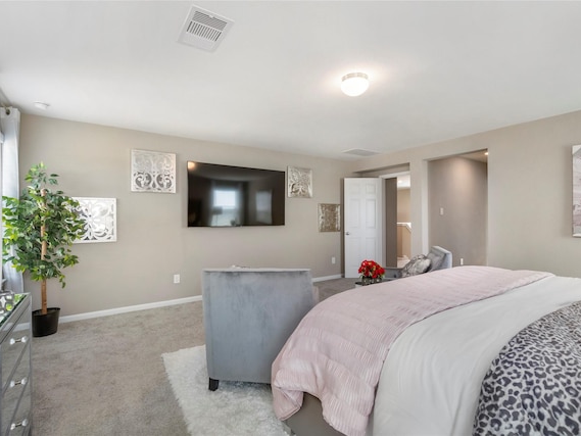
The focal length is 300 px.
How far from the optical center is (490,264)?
393cm

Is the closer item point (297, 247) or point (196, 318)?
point (196, 318)

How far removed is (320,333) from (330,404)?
32 centimetres

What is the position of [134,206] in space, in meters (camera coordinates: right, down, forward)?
(-2.05, -0.15, 3.89)

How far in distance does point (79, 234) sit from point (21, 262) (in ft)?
1.76

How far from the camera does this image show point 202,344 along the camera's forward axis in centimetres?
280

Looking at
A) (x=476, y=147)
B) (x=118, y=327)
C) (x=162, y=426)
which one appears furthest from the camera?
(x=476, y=147)

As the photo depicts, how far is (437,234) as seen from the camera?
5108mm

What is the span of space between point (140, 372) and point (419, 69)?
128 inches

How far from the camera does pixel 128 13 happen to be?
1736 millimetres

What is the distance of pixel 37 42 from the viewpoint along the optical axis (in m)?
2.00

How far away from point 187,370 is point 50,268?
1864mm

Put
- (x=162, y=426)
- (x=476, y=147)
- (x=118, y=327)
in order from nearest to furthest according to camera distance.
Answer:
(x=162, y=426), (x=118, y=327), (x=476, y=147)

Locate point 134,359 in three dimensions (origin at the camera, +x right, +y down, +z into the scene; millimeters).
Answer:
(-1329, 1208, 2527)

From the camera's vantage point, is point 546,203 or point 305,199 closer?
point 546,203

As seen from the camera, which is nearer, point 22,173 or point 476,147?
point 22,173

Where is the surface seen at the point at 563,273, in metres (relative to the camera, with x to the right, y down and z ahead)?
(3.10, 0.63, 3.35)

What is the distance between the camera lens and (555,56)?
7.10 ft

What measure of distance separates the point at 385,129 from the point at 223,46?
2560mm

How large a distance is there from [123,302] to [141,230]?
0.95 meters

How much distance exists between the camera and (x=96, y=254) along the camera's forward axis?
11.9ft

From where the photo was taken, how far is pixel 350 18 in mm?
1756

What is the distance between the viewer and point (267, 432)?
1.66 metres
